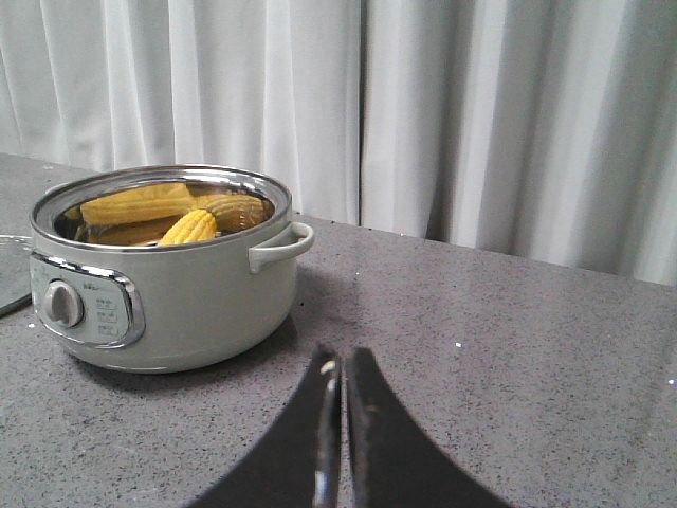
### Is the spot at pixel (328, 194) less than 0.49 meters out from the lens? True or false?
False.

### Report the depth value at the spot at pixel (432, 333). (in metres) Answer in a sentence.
The camera sees the spot at pixel (432, 333) at a depth of 0.545 meters.

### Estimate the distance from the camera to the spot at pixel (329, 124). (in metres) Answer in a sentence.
The photo places the spot at pixel (329, 124) at a depth of 0.782 meters.

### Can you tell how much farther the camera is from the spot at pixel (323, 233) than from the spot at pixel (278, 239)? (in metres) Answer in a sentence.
Along the depth axis, the spot at pixel (323, 233) lies beyond the spot at pixel (278, 239) by 0.317 meters.

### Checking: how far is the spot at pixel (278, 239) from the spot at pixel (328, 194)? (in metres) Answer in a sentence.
The 3D distance between the spot at pixel (278, 239) and the spot at pixel (328, 194) comes to 0.368 meters.

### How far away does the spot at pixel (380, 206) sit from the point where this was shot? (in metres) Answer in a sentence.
The spot at pixel (380, 206) sits 0.804 meters from the camera.

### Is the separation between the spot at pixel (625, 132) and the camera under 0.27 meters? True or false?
False.

